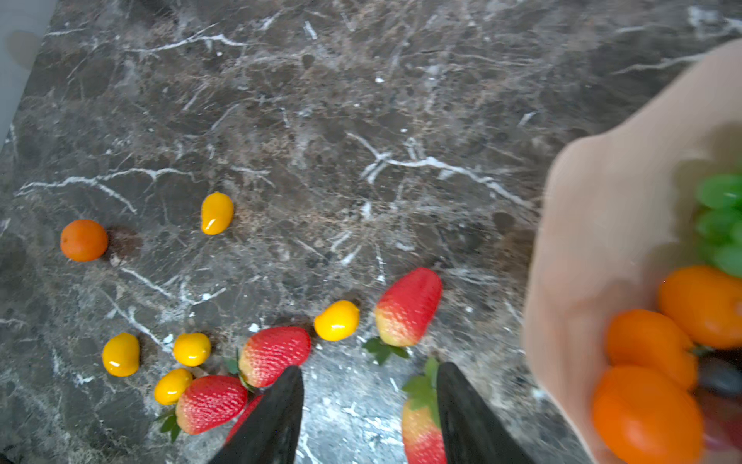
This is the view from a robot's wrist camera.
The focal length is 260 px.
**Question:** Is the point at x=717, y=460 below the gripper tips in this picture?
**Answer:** yes

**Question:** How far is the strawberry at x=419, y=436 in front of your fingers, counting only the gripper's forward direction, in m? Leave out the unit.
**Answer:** 0.034

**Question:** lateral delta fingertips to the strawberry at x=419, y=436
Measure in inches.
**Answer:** right: 1.3

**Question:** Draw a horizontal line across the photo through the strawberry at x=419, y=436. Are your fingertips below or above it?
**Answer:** above

